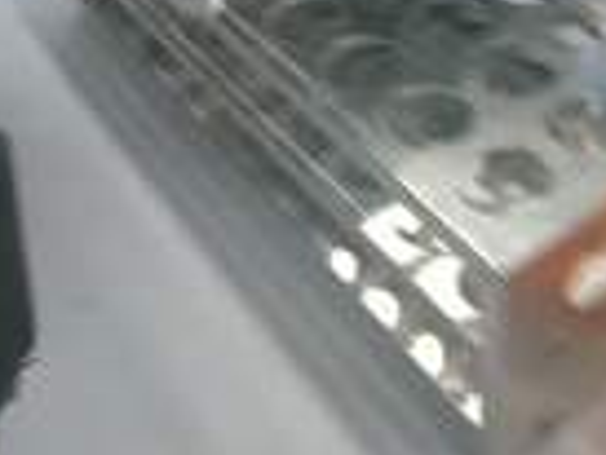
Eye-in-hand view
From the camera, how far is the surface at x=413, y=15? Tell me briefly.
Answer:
Around 219 mm.
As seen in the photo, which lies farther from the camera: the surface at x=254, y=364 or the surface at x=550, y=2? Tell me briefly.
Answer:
Probably the surface at x=254, y=364.
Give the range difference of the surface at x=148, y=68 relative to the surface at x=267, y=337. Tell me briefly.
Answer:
About 68 mm.
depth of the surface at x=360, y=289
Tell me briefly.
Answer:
Approximately 240 mm.
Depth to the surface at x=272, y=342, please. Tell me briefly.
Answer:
Around 254 mm.
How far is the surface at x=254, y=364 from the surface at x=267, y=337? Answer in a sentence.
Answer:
It's about 9 mm.
